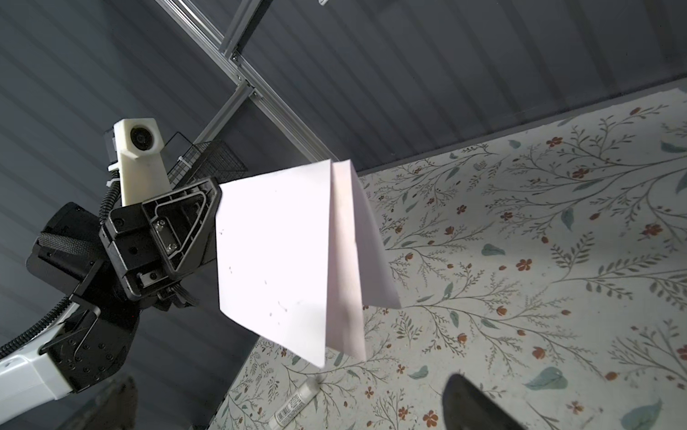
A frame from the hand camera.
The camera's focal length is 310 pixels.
<question>Straight-line distance, the spot at pixel (x=359, y=426) to the small white glue stick located at (x=293, y=405)?</question>
<answer>12.4 cm</answer>
<question>is the small white glue stick located at (x=293, y=405) closer than 20 cm to the camera
True or false?</question>
<answer>False</answer>
<question>what depth is the spot at pixel (x=66, y=78) at</question>
<answer>55.8 cm</answer>
